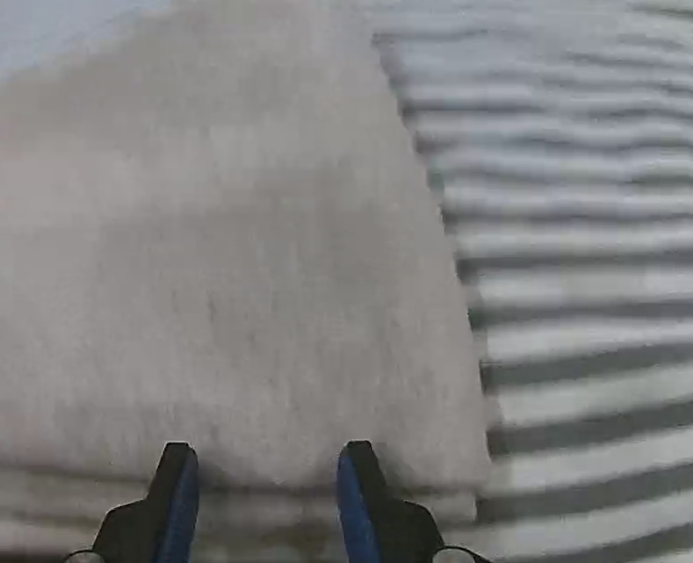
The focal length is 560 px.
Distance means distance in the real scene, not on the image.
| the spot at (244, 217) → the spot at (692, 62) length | 21 centimeters |
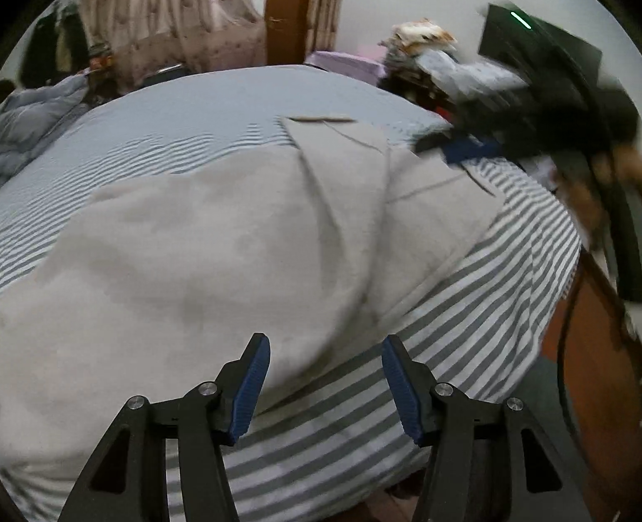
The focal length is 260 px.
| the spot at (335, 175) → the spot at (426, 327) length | 18 centimeters |
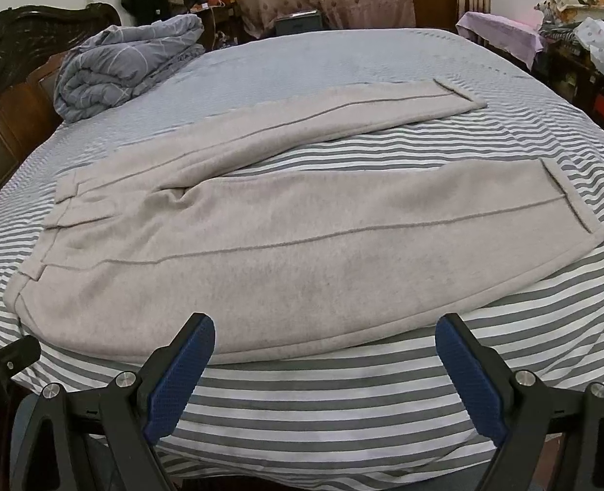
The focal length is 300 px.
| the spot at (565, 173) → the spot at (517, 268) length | 23 centimeters |
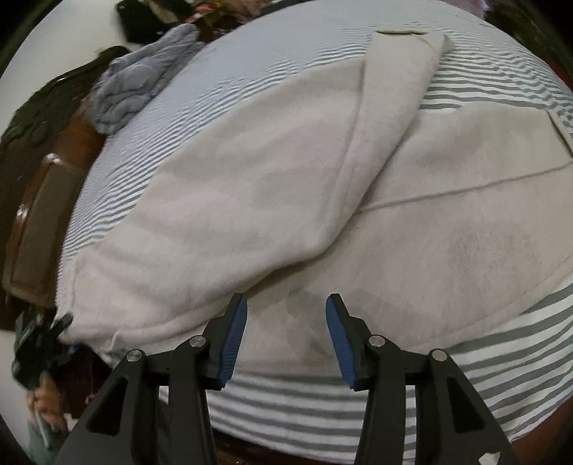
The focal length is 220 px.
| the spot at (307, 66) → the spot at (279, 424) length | 42 centimeters |
